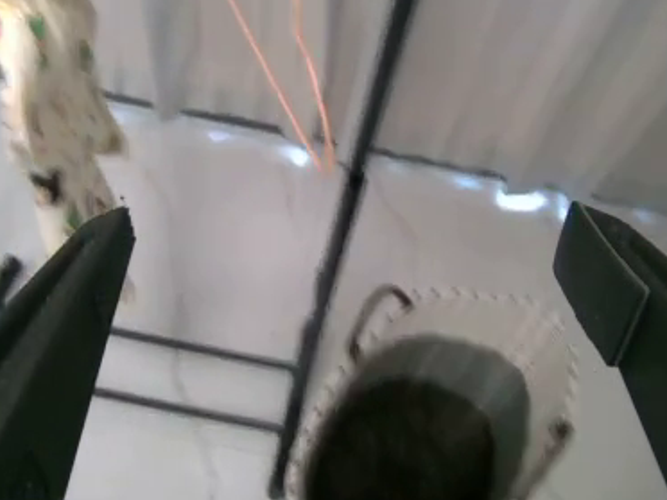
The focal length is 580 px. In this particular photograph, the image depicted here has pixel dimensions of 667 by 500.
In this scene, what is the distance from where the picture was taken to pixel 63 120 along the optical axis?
1.705 ft

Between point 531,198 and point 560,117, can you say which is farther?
point 531,198

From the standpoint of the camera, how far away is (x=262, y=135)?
5.445 ft

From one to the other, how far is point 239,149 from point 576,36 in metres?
0.890

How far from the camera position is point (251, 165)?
160.5 cm

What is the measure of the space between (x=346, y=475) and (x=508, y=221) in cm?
84.9

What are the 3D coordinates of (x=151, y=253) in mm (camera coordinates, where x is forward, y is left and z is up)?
(1416, 453, -9)

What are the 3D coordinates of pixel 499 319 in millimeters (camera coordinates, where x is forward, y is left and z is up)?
(1025, -285, -121)

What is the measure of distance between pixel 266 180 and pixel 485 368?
78.6 centimetres

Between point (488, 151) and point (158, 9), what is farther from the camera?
point (488, 151)

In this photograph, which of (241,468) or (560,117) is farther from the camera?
(560,117)

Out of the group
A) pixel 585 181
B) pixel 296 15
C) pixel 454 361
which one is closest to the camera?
pixel 454 361

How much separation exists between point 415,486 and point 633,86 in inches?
39.71

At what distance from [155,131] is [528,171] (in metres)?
1.044

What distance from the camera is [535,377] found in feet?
3.409

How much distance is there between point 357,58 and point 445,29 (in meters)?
0.211

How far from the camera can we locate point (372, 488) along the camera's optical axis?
1.180 meters

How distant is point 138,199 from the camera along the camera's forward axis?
1.492 m

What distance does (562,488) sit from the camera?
1274mm

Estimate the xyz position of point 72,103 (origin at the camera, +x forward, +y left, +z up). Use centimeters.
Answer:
(52.8, 24.6, 13.8)

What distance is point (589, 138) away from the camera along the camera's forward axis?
149.5 centimetres

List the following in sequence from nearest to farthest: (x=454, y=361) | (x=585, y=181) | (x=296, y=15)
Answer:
1. (x=454, y=361)
2. (x=296, y=15)
3. (x=585, y=181)

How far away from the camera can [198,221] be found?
58.44 inches
